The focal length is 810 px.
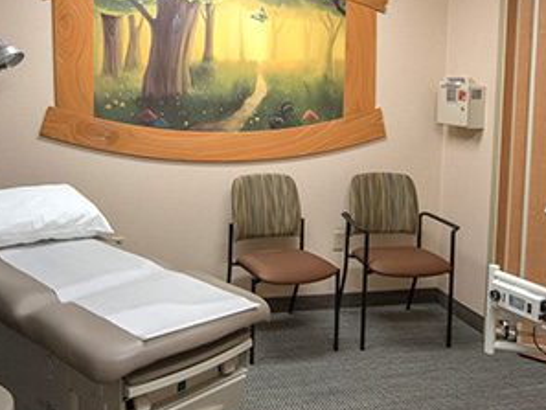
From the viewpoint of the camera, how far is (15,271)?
8.84ft

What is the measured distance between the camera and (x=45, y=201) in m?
3.19

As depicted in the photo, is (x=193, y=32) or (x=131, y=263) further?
(x=193, y=32)

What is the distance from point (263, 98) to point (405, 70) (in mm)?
871

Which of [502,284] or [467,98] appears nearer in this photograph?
[502,284]

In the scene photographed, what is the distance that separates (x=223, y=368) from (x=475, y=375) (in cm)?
178

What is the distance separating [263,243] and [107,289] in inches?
82.0

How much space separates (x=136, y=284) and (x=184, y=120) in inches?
75.2

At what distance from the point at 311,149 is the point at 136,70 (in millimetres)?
1051

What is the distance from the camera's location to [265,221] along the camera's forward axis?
4.32m

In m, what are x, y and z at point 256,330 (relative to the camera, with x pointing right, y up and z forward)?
(-0.09, -0.67, 4.31)

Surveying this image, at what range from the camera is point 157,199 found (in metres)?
4.39

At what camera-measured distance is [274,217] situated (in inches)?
171

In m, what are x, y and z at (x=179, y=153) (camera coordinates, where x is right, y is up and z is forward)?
(-0.50, 0.28, 4.37)

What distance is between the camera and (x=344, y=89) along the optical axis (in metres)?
4.59

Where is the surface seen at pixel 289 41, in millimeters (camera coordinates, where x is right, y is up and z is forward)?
(93, 903, 4466)

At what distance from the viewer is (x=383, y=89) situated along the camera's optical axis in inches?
184

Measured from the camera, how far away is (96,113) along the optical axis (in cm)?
423

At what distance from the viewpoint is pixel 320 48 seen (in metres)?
4.53

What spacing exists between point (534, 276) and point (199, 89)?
199cm
